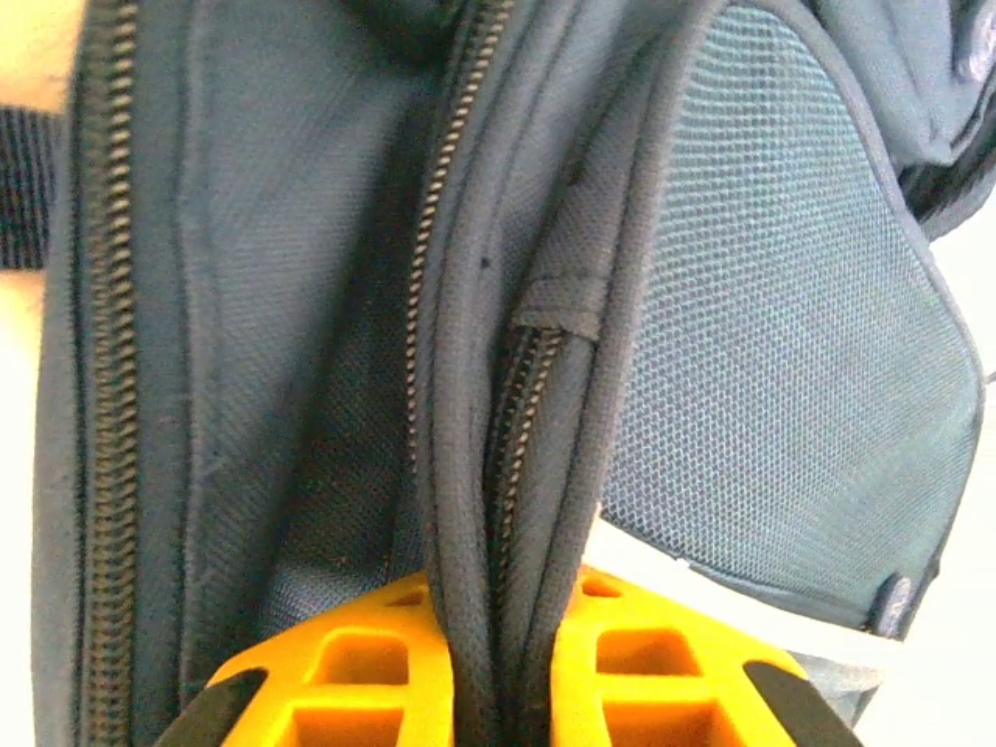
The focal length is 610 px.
Question: Is the zip at (109, 45)'s pixel x-coordinate greater than half the image width?
A. yes
B. no
Answer: B

Question: If the gripper shifted slightly left, as seen from its camera, would its distance to the zip at (109, 45) become smaller or larger?
A. larger
B. smaller
Answer: B

